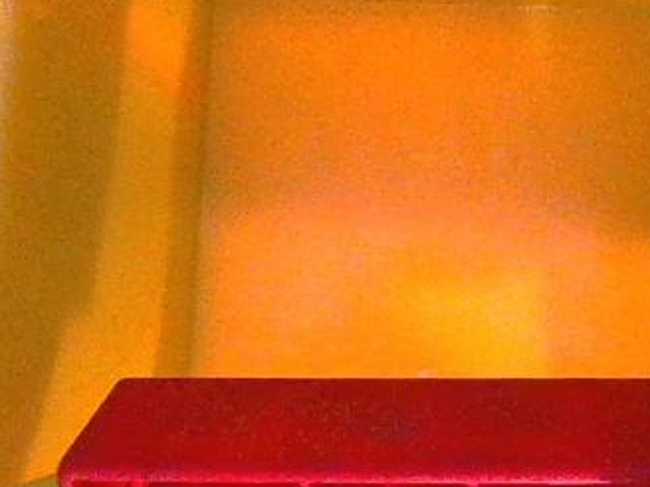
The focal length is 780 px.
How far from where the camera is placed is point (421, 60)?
0.160 m

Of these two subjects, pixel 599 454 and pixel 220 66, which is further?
pixel 220 66

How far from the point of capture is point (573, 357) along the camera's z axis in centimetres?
15.4

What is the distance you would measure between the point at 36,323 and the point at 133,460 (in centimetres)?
3.6

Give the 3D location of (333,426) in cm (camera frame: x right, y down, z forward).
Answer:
(0.1, 1.9, 8.1)

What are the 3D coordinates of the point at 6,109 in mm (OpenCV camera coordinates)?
(-38, -16, 95)

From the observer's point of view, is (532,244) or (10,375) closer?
(10,375)

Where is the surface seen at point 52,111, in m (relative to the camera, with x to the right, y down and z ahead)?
(-0.036, -0.018, 0.106)

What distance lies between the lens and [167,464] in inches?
2.99

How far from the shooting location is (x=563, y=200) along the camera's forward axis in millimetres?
156

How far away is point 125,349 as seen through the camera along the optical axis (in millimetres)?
133

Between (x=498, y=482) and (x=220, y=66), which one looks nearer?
(x=498, y=482)

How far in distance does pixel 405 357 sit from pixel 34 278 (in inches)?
3.13

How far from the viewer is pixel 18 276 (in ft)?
0.327

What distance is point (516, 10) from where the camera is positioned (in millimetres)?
157

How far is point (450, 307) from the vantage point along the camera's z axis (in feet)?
0.519

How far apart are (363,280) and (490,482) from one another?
9.0 centimetres

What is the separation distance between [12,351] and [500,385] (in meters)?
0.060

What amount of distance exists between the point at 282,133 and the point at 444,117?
3.4 cm

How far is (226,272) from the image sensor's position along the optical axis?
16.4 cm

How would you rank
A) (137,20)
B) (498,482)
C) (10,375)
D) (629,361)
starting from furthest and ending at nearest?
(629,361) > (137,20) > (10,375) > (498,482)

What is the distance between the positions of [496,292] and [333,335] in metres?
0.035

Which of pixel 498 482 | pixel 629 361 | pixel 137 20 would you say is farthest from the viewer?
pixel 629 361
